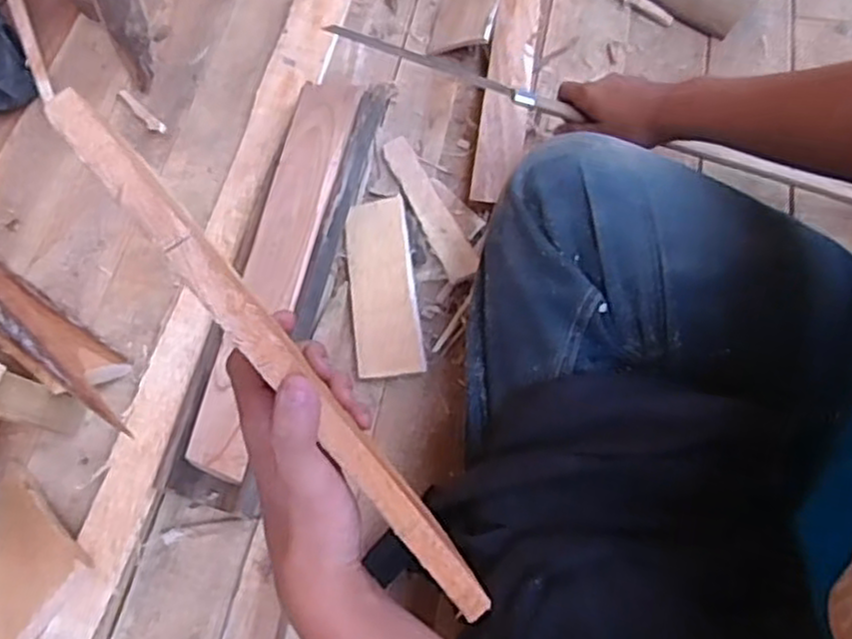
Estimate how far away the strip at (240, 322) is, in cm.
31.4
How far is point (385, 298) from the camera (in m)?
0.681
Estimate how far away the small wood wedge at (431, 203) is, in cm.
72.7
